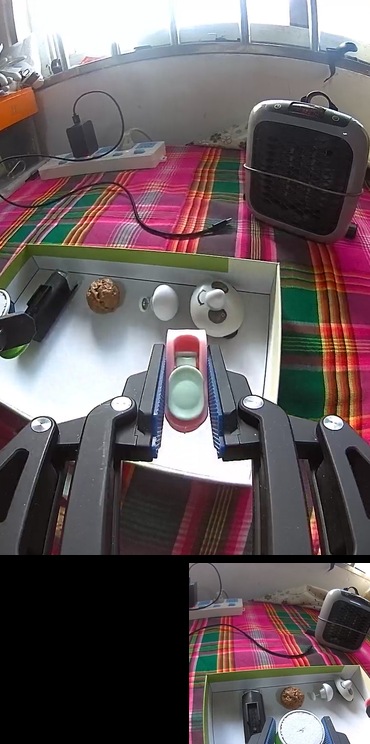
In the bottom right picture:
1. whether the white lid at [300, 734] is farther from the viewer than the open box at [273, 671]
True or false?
false
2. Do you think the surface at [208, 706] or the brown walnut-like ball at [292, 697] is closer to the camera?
the surface at [208, 706]
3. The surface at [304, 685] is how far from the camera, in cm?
22 cm
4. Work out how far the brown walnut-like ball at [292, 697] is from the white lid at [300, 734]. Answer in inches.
3 in
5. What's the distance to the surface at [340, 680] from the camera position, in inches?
8 in
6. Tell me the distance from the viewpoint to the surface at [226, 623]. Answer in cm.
34 cm
